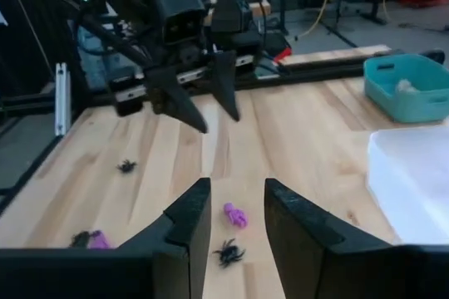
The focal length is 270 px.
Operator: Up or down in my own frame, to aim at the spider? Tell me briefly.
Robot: The answer is down.
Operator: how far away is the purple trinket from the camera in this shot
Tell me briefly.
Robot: Its depth is about 0.304m.
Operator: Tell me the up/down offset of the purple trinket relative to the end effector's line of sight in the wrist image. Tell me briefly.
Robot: Estimate: 0.124m down.
